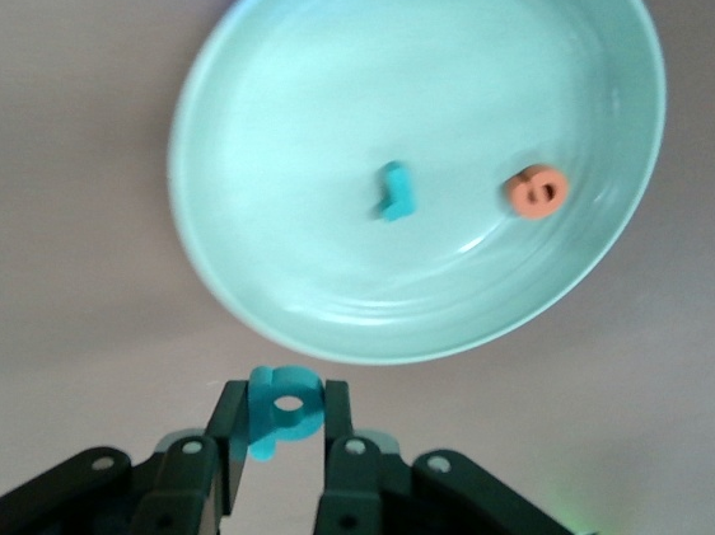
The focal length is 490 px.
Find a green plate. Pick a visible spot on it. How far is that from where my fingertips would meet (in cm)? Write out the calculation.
Where the fingertips would meet: pixel (288, 411), depth ≈ 16.4 cm
Green plate: pixel (468, 55), depth ≈ 19.5 cm
Ahead = object depth − fingertip depth = 19.5 − 16.4 = 3.1 cm
Right of the fingertips ≈ 6.9 cm
Down from the fingertips ≈ -13.0 cm
Distance = √(ahead² + right² + down²) = √(3.1² + 6.9² + (-13.0)²) = 15.0 cm
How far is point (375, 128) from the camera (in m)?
0.207
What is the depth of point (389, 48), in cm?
19.0
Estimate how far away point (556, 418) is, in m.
0.336
